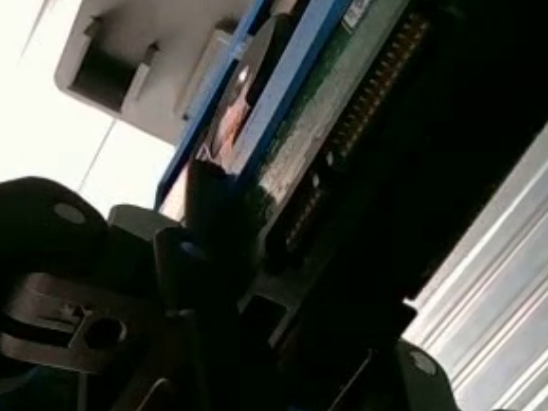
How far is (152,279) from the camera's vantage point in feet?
0.386

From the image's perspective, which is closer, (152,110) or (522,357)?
(152,110)

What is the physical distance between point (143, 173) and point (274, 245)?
353 mm

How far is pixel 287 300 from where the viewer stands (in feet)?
0.387

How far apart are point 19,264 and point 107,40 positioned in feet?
1.102

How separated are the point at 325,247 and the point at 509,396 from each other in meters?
0.479

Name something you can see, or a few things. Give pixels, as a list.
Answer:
- disk (363, 59)

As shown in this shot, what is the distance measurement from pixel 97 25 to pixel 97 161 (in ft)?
0.283

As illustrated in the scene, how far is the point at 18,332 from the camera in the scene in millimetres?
112

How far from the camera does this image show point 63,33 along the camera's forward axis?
427 millimetres

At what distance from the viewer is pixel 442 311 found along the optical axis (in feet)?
1.684

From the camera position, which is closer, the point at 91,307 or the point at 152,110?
the point at 91,307

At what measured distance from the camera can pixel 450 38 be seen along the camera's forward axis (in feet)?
0.342

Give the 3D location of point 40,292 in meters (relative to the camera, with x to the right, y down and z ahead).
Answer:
(-0.035, 0.013, 0.110)

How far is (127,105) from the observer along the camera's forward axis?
0.398 m

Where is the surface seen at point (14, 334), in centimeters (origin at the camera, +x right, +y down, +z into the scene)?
(-4.0, 2.0, 11.2)

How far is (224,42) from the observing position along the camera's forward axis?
1.368ft
